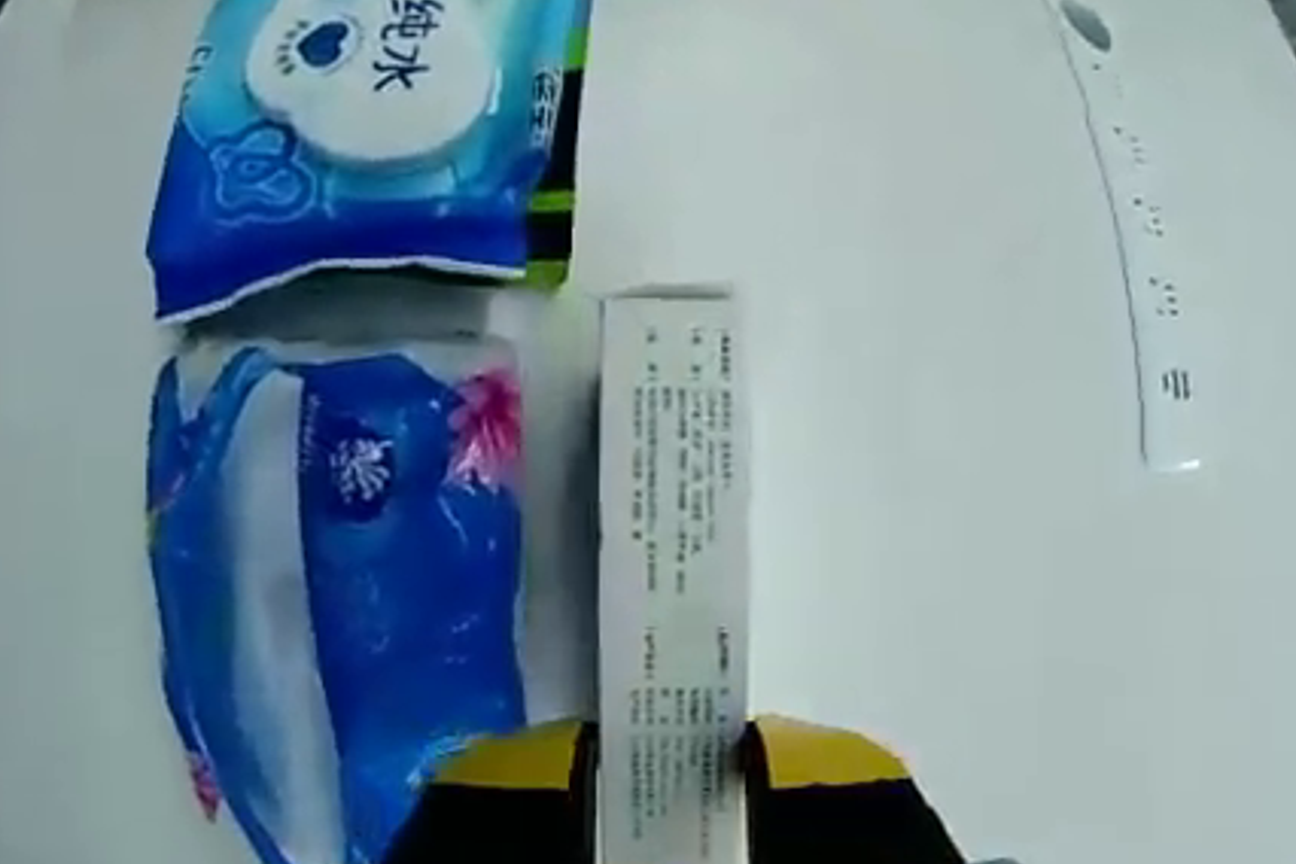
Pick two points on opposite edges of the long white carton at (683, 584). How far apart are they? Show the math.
True size ≈ 2.6 cm
Edges: (600, 584), (746, 584)
Apparent size = 746 - 600 = 146 px
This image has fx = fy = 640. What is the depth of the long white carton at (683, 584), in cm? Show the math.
Depth = focal length * true size / apparent size = 640 * 2.6 / 146 = 11.4 cm
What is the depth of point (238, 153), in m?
0.120
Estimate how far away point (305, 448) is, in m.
0.108
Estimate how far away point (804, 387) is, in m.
0.195
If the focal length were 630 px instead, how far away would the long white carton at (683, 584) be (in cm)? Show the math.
Depth = focal length * true size / apparent size = 630 * 2.6 / 146 = 11.2 cm
